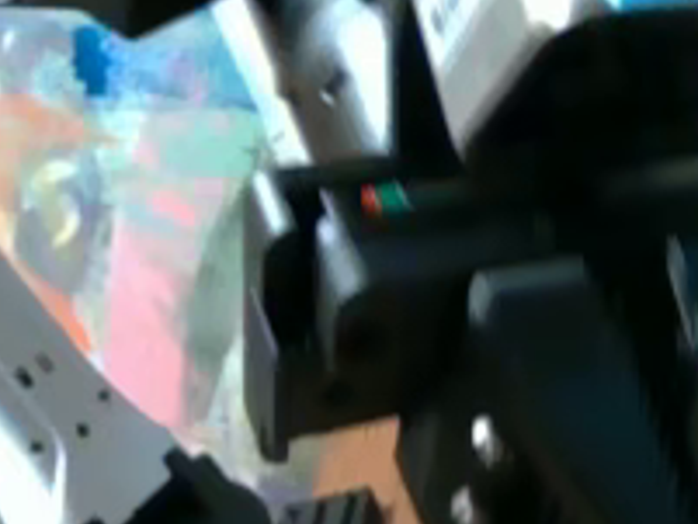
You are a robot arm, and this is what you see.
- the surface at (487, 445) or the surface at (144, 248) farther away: the surface at (144, 248)
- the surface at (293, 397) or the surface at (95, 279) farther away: the surface at (95, 279)
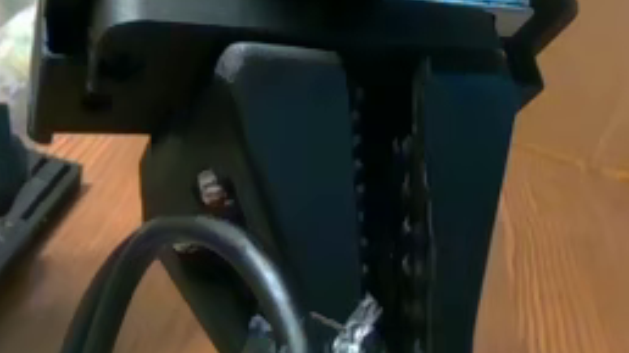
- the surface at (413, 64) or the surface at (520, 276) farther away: the surface at (520, 276)
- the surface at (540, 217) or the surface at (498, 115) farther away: the surface at (540, 217)
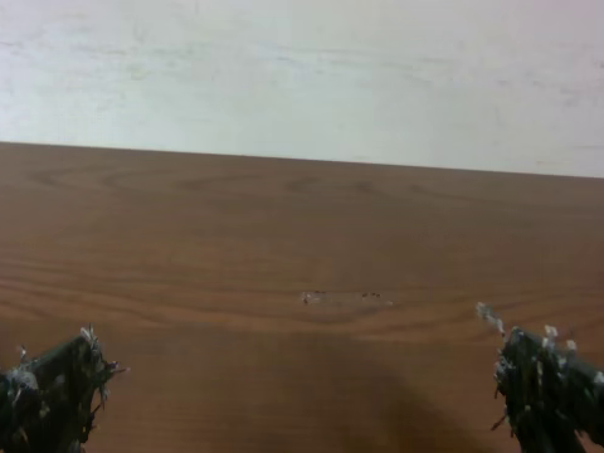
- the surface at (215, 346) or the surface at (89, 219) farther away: the surface at (89, 219)
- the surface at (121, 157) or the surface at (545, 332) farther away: the surface at (121, 157)
